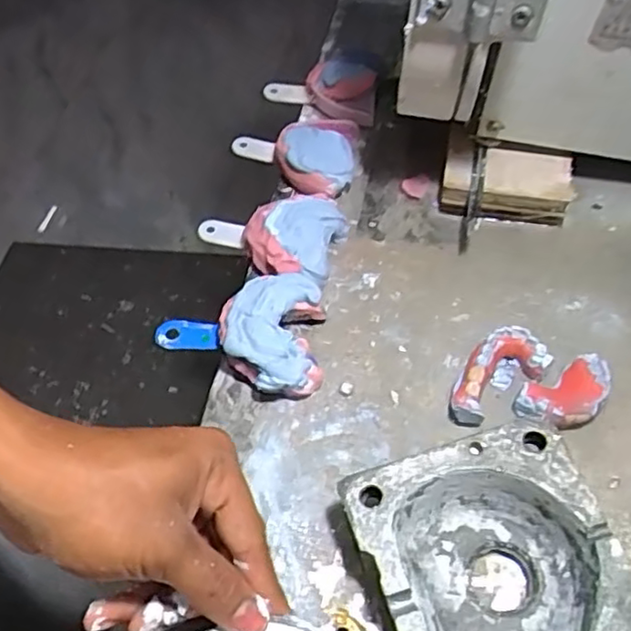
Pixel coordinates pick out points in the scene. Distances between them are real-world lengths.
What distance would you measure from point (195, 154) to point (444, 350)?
158.5cm

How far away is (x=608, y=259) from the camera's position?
440 millimetres

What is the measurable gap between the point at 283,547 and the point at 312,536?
0.66 inches

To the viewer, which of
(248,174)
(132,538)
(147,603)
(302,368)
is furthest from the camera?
(248,174)

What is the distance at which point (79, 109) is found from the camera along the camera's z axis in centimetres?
190.3

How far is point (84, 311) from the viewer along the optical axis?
1.52 metres

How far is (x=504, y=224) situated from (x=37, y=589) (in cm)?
48.1

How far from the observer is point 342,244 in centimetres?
46.2

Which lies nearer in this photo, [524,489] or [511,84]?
[524,489]

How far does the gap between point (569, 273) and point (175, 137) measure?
161.9 centimetres

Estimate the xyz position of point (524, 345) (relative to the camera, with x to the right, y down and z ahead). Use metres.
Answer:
(0.125, 0.018, 0.395)

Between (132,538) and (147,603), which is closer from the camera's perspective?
(132,538)

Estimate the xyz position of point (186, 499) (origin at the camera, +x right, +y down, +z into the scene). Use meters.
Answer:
(-0.056, 0.080, 0.288)

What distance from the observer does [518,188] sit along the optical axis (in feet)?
1.46

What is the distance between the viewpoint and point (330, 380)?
15.98 inches

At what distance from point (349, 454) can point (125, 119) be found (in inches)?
68.57

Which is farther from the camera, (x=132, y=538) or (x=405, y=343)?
(x=405, y=343)

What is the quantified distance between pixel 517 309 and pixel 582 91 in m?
0.14

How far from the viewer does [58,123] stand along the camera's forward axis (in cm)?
194.3

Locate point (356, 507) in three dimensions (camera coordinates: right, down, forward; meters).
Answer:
(0.020, 0.094, 0.324)

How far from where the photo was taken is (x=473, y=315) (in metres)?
0.43

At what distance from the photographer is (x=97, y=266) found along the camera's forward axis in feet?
5.18

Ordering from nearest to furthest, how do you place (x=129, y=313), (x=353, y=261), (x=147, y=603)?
(x=147, y=603) → (x=353, y=261) → (x=129, y=313)
